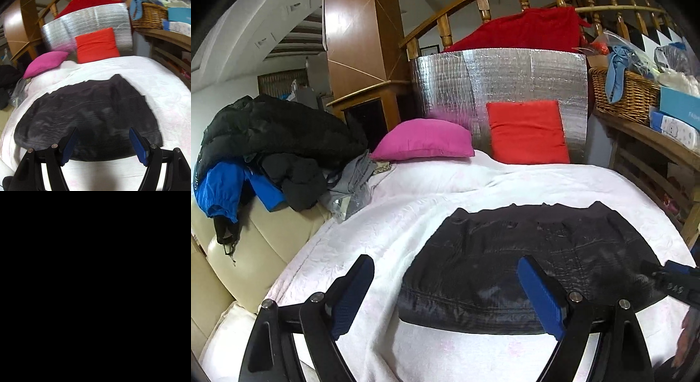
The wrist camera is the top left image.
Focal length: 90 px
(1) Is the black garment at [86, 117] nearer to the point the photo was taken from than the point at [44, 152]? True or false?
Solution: false
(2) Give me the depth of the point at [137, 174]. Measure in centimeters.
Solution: 13.9 cm.
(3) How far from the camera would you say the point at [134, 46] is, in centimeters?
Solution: Around 90.1 cm.
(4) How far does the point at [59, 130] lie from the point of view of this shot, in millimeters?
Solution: 214 mm or so.
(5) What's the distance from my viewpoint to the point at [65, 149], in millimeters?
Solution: Depth: 70 mm.
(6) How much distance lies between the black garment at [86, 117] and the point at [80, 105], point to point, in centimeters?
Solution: Just about 4.9 cm.
